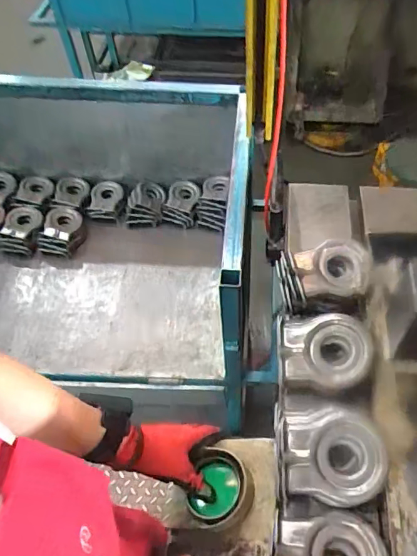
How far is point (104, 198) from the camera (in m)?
1.29
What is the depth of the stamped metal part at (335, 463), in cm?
54.1
